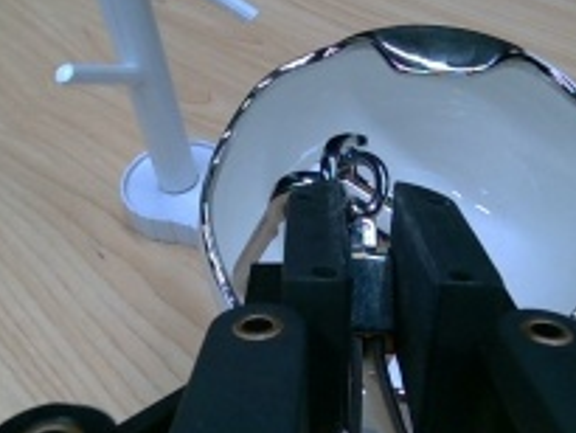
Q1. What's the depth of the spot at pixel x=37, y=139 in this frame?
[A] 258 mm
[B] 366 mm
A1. B

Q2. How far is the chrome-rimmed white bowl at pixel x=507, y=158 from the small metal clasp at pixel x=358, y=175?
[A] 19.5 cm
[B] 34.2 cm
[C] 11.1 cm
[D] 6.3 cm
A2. C

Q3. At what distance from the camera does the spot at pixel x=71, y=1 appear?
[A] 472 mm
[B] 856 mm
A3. A

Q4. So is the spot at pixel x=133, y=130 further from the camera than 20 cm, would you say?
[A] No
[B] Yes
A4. B

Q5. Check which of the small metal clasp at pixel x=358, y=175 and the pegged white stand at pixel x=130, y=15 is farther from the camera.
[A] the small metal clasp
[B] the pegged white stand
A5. B

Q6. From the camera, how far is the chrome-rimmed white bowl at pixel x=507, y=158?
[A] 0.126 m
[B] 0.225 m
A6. B

